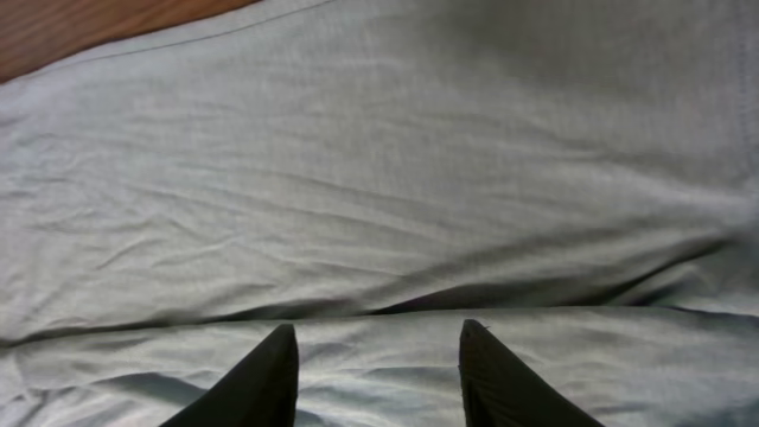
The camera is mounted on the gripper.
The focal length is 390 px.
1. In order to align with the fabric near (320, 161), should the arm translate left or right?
left
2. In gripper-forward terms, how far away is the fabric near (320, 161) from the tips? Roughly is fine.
around 13 cm
